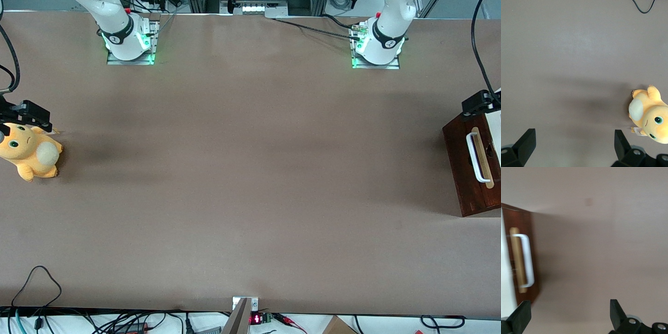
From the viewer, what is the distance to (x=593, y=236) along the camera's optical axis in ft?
1.787

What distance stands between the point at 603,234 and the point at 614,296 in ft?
0.907

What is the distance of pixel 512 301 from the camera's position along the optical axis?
0.357m

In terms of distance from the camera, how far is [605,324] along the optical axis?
2.027 ft

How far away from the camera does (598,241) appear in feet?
1.798

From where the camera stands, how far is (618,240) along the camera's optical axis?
0.546 meters

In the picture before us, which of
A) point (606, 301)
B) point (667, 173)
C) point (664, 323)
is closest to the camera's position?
point (664, 323)

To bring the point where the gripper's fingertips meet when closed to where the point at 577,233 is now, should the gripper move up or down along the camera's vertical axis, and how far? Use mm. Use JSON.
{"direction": "up", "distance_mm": 124}

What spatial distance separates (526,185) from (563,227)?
0.211 m

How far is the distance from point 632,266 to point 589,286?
19.8 cm

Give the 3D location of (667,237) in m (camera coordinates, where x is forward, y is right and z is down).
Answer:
(0.541, 0.326, -0.053)

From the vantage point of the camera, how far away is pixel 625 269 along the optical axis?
567mm

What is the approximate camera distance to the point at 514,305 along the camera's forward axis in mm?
366

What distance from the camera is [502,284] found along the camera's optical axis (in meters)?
0.323

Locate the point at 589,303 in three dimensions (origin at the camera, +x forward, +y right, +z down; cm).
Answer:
(60.0, 2.2, 23.9)

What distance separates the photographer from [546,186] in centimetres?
51.2

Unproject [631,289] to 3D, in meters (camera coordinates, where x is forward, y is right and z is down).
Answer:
(0.584, 0.201, 0.165)

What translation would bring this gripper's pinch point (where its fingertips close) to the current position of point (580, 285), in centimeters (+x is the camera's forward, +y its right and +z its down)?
(42.2, 0.0, 9.7)

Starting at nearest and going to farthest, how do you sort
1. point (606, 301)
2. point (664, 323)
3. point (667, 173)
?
point (664, 323) → point (667, 173) → point (606, 301)

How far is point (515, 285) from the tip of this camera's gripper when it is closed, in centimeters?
28.3

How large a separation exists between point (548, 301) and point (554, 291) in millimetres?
56

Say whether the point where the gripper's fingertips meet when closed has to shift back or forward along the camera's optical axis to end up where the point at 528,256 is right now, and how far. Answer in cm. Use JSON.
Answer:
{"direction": "forward", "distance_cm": 29.8}

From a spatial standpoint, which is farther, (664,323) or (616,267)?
(616,267)

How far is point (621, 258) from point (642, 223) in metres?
0.156

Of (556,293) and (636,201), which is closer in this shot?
(636,201)

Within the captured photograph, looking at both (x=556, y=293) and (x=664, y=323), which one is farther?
(x=556, y=293)

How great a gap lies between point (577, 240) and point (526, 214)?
8.31 inches
